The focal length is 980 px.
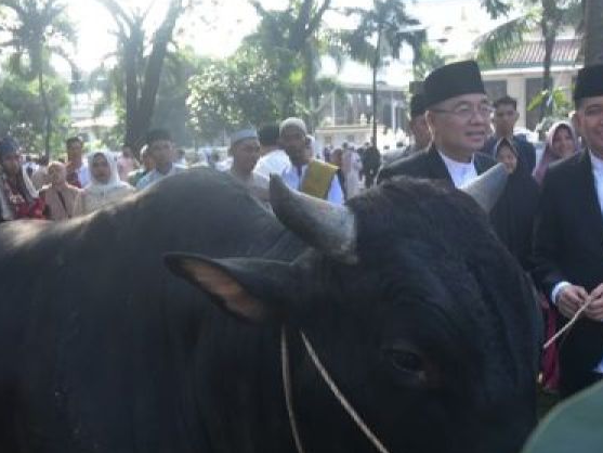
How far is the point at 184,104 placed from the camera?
61.7m

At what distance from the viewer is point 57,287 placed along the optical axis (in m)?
3.00

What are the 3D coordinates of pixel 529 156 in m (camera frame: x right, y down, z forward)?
(2.11, -0.64, 9.10)

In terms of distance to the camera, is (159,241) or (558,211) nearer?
(159,241)

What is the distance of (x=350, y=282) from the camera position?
2.40m

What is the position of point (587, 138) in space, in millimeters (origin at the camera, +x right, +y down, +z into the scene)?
(1278, -392, 4396)

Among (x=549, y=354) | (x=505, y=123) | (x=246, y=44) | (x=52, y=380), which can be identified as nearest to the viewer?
(x=52, y=380)

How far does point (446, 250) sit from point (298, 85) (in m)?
34.1

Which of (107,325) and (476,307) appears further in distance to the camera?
(107,325)

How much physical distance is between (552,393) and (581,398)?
22.1 ft

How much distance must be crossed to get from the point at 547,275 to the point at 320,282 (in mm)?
2181

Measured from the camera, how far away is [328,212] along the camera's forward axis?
240 cm

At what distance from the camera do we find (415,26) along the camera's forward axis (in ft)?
129

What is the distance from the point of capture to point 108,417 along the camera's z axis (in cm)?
272

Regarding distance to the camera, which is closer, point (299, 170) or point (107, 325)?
point (107, 325)

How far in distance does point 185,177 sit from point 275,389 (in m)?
0.80

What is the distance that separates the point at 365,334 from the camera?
234cm

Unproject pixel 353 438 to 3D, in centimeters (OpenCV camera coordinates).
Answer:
(13, 51, 235)

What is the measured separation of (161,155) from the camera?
1032 cm

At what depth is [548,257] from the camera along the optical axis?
14.6 ft

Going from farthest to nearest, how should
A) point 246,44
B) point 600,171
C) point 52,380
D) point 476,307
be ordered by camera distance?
1. point 246,44
2. point 600,171
3. point 52,380
4. point 476,307

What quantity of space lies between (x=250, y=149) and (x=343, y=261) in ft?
24.4

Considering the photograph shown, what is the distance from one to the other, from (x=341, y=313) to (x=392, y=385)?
23 cm
